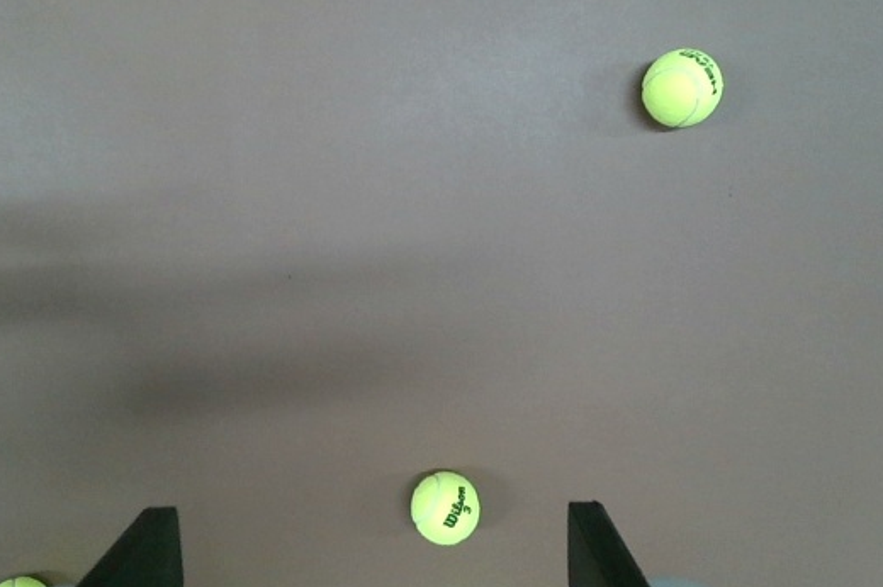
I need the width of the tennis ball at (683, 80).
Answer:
0.065 m
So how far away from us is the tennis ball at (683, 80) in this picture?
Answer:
0.555 m
